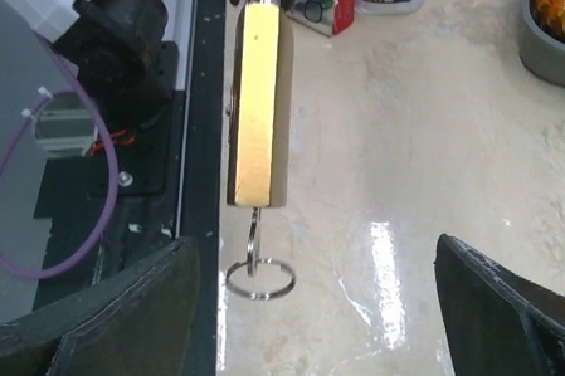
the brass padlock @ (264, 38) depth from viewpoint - 119 millimeters
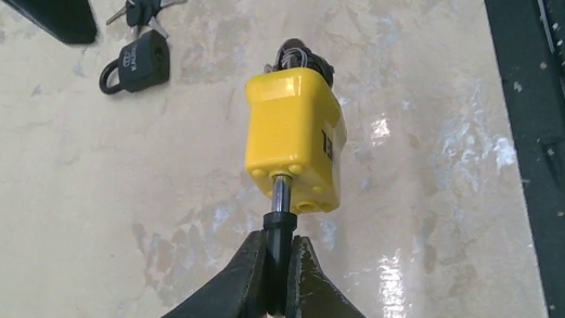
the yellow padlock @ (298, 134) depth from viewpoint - 131 millimeters
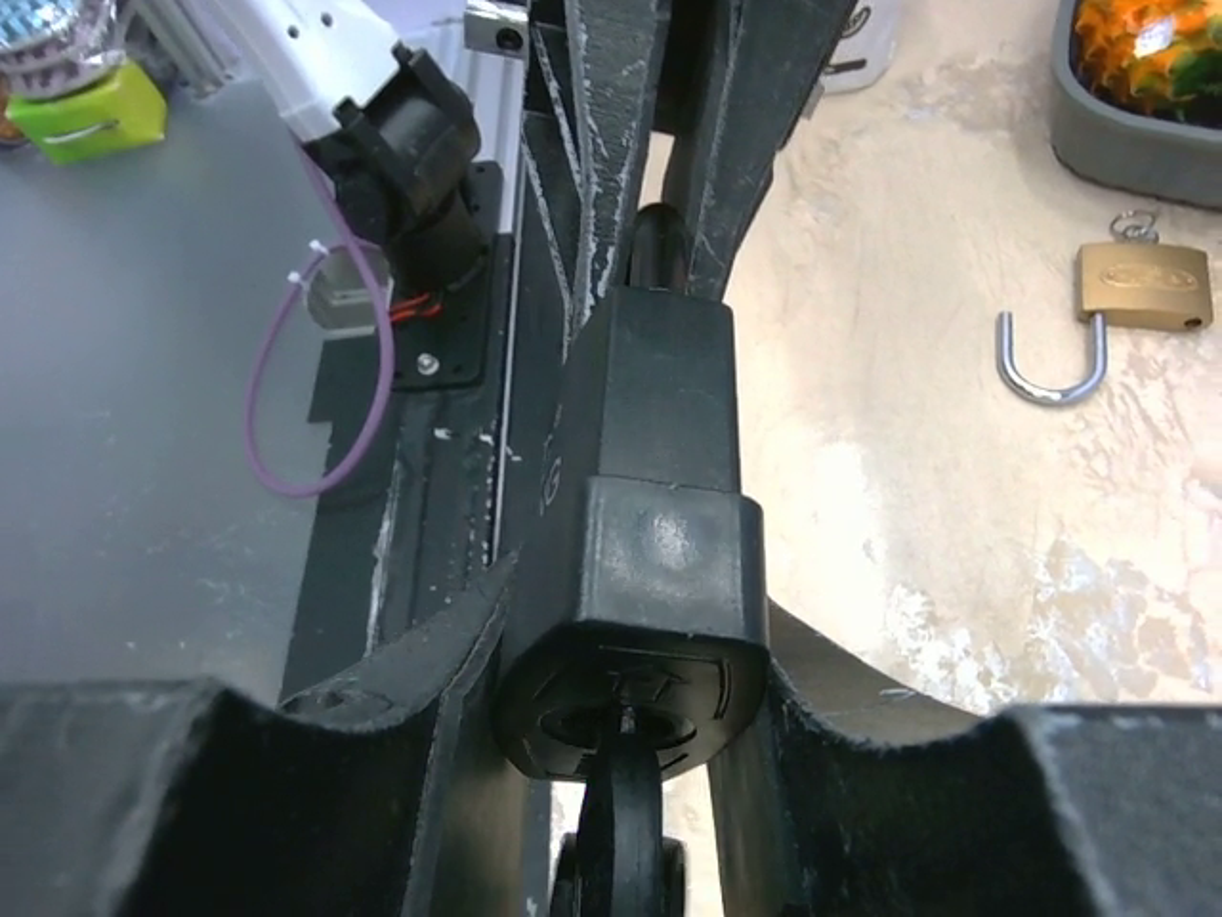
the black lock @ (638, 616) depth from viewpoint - 82 millimeters
